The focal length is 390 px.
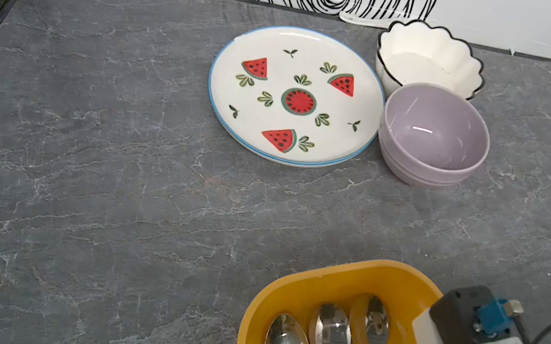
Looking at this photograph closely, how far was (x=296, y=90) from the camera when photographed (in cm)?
47.9

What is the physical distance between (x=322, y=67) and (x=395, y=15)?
0.193m

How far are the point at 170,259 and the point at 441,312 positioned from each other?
238 millimetres

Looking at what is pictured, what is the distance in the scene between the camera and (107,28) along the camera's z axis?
0.516m

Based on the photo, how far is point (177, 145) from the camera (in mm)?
428

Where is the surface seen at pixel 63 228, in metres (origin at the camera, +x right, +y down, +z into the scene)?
(-0.186, 0.049, 0.367)

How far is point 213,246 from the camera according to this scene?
0.368 meters

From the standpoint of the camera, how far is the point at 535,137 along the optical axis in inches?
19.34

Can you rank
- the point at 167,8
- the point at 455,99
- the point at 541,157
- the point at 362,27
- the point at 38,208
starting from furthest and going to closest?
the point at 362,27, the point at 167,8, the point at 541,157, the point at 455,99, the point at 38,208

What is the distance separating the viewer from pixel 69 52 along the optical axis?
19.20 inches

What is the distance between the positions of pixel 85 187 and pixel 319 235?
227mm

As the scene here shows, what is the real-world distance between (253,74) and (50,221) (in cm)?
25.8

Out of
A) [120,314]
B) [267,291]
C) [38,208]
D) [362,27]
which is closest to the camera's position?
[267,291]

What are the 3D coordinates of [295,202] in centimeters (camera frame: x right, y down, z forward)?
(2.3, 3.1, 40.2)

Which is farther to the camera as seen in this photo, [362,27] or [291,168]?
[362,27]

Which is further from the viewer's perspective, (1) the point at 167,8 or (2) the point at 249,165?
(1) the point at 167,8

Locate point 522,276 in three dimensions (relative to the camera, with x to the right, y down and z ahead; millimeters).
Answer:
(260, 102, 376)

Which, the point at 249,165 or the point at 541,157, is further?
the point at 541,157

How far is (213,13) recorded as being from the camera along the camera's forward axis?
555 mm

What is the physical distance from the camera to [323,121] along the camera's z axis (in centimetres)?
45.8

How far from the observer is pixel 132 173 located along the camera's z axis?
1.326ft

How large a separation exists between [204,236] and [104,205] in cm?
9.7

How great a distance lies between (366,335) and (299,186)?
0.159 meters
